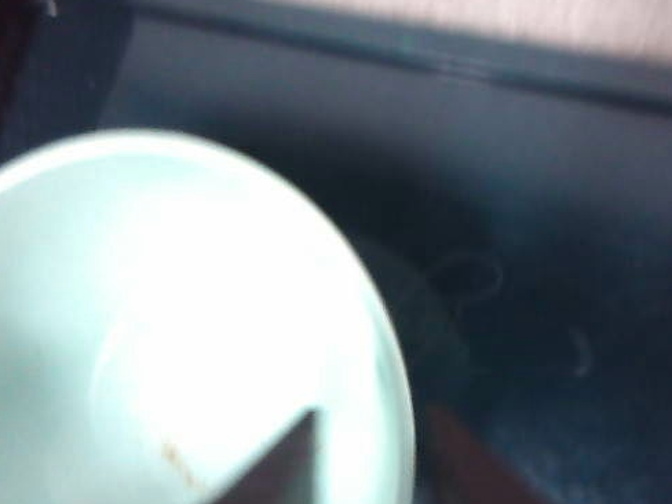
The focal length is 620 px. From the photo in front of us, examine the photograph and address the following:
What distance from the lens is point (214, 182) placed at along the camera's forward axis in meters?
0.135

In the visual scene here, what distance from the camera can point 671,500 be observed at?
141 millimetres

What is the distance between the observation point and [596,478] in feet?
0.480

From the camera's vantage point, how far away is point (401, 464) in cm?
10.5

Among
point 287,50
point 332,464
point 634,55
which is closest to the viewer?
point 332,464

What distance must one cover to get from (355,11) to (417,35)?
0.021m

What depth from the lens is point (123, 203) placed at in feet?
0.476

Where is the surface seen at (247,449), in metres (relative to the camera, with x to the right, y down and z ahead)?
(-0.024, 0.053, 0.166)

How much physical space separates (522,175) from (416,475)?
8.3 cm

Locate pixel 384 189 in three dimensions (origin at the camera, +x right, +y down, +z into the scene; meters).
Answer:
(0.014, -0.017, 0.172)

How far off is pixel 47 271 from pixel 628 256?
141 mm

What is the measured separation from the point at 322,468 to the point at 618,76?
0.400ft

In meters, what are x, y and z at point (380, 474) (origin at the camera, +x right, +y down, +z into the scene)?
(0.009, 0.043, 0.119)

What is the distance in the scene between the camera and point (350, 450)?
0.447 ft

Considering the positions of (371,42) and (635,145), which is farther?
(371,42)

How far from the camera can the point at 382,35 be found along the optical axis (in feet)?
0.581

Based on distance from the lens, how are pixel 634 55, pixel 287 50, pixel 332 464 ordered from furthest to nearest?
1. pixel 287 50
2. pixel 634 55
3. pixel 332 464

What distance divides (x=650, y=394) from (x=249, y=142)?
12.7 centimetres

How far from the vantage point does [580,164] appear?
0.521 feet

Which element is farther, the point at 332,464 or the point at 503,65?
the point at 503,65

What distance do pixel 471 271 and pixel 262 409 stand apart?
2.64 inches

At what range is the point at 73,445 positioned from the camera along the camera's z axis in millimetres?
164
